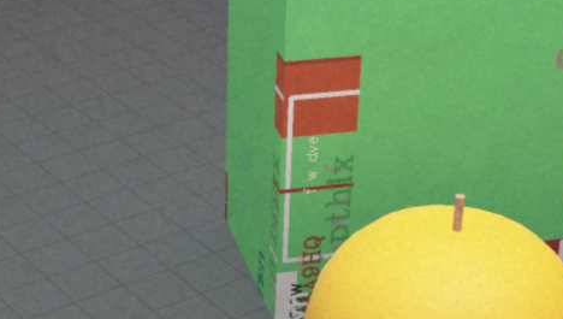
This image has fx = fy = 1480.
What's the distance to the point at column 541, row 155 from the camera position?
(1) 47.4 cm (2) 28.3 cm (3) 16.9 cm
=> 1
is the point at column 206, row 128 closer than 100 cm to the camera
(1) No (2) Yes
=> 2
Measure the straight-line distance from the point at column 206, row 128 to the point at column 266, row 84.
(1) 14.8 cm (2) 7.6 cm
=> 1
At what distance from the camera does the point at column 266, row 84 appear?
(1) 21.9 cm (2) 45.7 cm (3) 10.4 cm
=> 2
